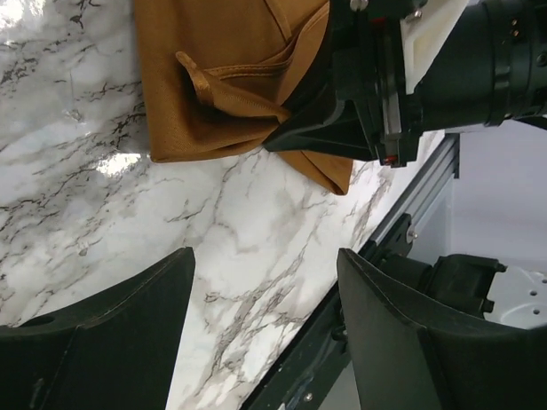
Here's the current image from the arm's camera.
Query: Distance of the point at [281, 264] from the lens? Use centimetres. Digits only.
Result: 31.5
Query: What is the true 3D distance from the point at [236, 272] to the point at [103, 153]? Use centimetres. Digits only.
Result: 13.6
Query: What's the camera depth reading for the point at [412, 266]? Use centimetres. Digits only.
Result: 43.1
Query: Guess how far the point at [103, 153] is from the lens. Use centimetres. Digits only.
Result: 18.2
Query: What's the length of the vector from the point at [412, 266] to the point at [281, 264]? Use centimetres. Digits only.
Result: 20.5
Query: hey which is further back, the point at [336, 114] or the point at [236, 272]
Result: point at [236, 272]
